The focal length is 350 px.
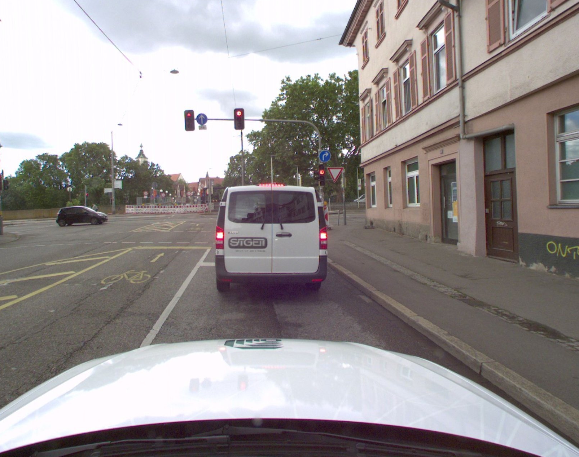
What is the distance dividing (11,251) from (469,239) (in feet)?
47.7

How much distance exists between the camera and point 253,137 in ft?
148

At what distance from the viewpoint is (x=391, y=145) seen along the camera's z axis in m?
15.3

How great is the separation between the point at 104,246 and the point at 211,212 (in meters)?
28.1

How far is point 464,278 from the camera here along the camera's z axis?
7.30 metres

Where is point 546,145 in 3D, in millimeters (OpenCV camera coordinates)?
(4965, -1644, 7468)

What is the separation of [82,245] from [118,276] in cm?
645

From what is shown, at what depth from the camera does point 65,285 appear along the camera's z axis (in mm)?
6299

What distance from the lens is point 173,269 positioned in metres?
8.05

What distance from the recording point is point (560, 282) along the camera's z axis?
686 centimetres

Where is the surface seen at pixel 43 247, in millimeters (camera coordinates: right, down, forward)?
(-9211, 698, 12059)

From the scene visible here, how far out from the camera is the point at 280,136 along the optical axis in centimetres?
4092

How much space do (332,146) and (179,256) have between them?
3629 cm

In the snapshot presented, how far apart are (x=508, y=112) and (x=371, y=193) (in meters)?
11.2

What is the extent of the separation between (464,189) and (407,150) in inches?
165

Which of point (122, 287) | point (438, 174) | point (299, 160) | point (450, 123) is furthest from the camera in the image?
point (299, 160)

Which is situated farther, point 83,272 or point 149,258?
point 149,258

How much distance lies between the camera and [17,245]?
12940mm

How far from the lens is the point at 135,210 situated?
43.6 metres

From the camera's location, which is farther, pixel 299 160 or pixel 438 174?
pixel 299 160

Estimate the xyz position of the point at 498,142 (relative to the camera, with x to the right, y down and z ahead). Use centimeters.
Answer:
(500, -209, 910)

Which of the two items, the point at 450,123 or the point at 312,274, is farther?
the point at 450,123

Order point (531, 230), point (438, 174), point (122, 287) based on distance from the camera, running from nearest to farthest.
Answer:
point (122, 287) < point (531, 230) < point (438, 174)
